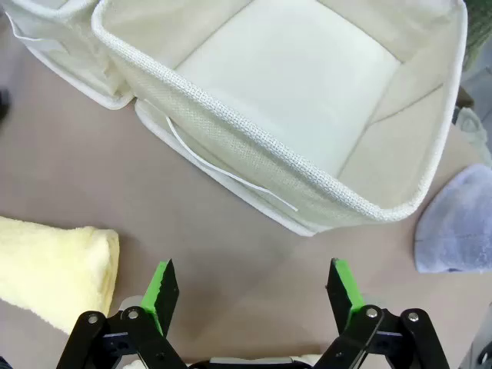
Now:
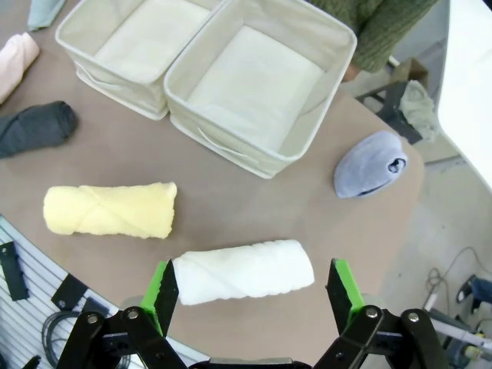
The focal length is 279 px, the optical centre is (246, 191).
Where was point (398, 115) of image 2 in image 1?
hidden
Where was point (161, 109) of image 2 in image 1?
[117, 88]
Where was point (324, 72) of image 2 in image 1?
[399, 63]
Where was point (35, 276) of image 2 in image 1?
out of view
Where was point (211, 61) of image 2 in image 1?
[220, 20]
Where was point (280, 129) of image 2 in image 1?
[336, 145]
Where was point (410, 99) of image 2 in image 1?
[464, 129]
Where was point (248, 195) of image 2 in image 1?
[267, 266]
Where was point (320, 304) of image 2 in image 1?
out of view
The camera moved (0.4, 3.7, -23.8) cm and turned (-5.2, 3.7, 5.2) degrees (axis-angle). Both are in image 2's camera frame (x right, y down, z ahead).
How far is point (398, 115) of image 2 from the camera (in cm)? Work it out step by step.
Same point in image 1: hidden, so can't triangulate
Depth ≈ 115.5 cm
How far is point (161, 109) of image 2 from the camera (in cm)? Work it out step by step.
Same point in image 1: (117, 88)
Lens distortion: too large to triangulate
Depth ≈ 44.8 cm
